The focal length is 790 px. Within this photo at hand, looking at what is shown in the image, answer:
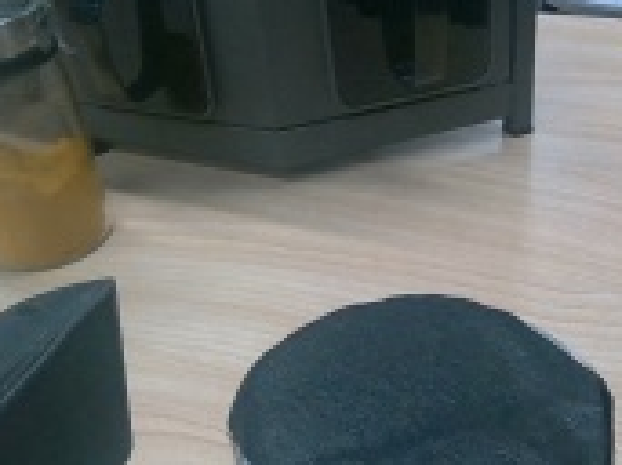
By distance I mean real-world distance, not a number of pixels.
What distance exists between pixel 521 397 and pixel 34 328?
3.20 inches

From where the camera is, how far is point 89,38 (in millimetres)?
454

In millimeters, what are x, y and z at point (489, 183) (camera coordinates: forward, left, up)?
(442, -101, 28)

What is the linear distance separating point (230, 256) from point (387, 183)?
105 mm

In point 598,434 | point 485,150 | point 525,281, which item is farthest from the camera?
point 485,150

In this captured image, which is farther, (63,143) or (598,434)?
(63,143)

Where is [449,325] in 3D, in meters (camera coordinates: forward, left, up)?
(0.149, -0.027, -0.018)

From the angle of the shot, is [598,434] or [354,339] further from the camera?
[354,339]

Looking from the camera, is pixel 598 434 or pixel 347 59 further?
pixel 347 59

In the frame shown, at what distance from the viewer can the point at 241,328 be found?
13.93 inches

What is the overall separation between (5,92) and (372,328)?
0.916 ft

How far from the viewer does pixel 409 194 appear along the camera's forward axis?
44.0 centimetres

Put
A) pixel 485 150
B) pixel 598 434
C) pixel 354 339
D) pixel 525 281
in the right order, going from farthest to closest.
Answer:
pixel 485 150 > pixel 525 281 > pixel 354 339 > pixel 598 434

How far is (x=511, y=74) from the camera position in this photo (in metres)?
0.461

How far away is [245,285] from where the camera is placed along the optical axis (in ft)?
1.250

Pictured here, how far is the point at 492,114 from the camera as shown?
0.471 metres

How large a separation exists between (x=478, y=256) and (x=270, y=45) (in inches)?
5.97

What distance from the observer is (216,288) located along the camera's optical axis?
382mm

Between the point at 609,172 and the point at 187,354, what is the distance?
0.844ft

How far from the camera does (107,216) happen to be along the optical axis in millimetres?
437

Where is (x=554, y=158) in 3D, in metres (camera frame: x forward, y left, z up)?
(0.459, -0.145, 0.044)

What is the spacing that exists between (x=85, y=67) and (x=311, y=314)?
0.223 metres

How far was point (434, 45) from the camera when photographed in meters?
0.419
